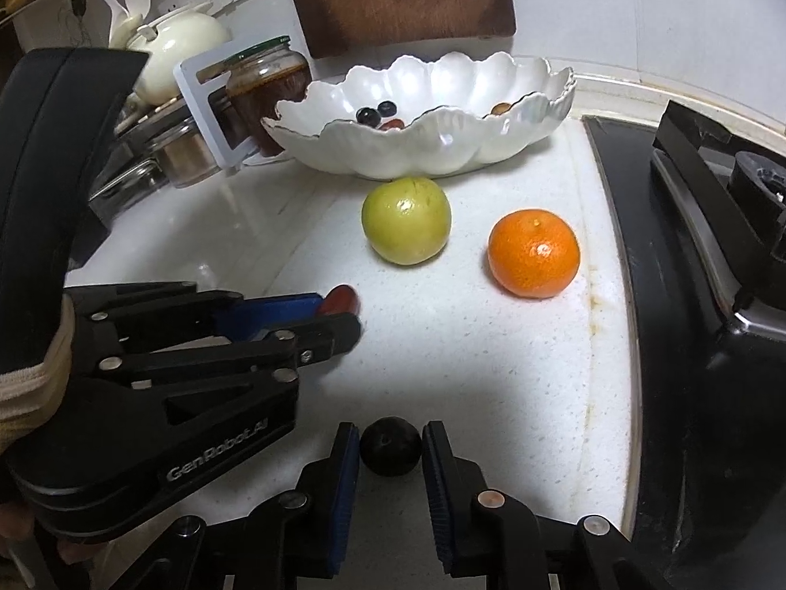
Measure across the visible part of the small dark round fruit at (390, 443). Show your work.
Real size ~ 2.2 cm
Opposite edges: (390, 416), (390, 477)
Apparent size = 477 - 416 = 61 px
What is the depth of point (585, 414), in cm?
12.3
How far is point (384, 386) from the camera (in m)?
0.153
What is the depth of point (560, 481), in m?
0.111
